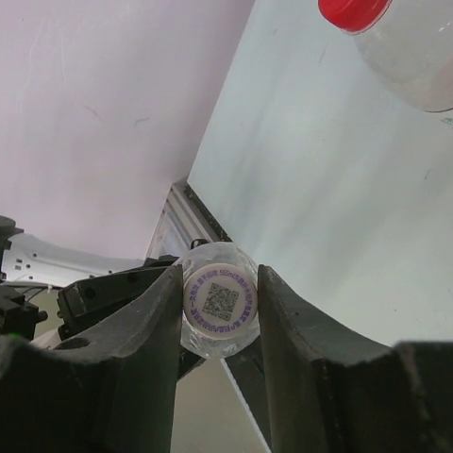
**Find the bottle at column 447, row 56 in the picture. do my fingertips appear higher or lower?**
lower

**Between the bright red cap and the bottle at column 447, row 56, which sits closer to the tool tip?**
bright red cap

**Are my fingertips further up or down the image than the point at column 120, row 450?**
up

